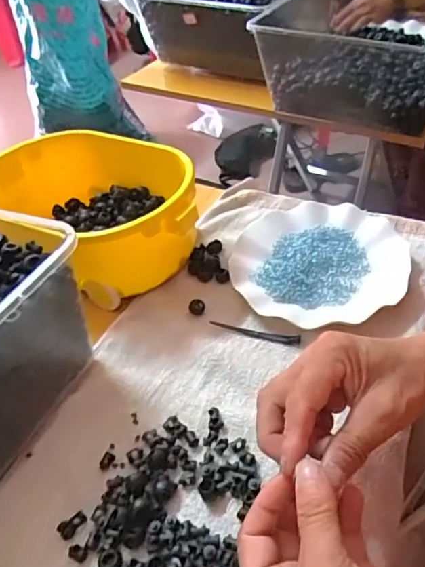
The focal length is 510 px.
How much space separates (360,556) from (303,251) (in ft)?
1.017

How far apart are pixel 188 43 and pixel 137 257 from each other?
2.084 feet

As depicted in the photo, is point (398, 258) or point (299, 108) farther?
point (299, 108)

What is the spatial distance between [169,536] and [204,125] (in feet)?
5.456

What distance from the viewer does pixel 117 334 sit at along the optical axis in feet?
1.717

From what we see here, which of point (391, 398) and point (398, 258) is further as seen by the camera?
point (398, 258)

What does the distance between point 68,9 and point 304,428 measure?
1.487 m

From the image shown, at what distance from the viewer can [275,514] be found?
31.3 centimetres

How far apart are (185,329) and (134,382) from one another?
0.227 feet

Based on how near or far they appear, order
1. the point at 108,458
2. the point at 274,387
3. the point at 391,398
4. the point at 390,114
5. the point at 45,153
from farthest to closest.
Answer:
the point at 390,114 → the point at 45,153 → the point at 108,458 → the point at 274,387 → the point at 391,398

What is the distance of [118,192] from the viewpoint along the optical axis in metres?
0.619

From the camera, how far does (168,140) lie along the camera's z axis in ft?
6.348

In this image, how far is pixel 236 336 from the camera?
49.4 centimetres

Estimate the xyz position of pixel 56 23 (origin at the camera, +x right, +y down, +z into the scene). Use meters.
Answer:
(-0.416, -0.718, 1.468)

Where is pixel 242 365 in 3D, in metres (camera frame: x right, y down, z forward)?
(0.030, 0.073, 0.467)

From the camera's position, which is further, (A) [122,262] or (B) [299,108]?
(B) [299,108]

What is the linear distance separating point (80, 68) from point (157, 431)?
1.411 metres

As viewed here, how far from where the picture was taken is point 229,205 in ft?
2.045

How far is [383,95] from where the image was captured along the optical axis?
718 mm

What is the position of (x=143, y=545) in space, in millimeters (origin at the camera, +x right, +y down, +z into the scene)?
(-44, 178, 376)

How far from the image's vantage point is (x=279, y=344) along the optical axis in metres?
0.480

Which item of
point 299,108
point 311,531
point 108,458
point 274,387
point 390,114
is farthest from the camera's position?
point 299,108

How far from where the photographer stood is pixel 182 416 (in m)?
0.448
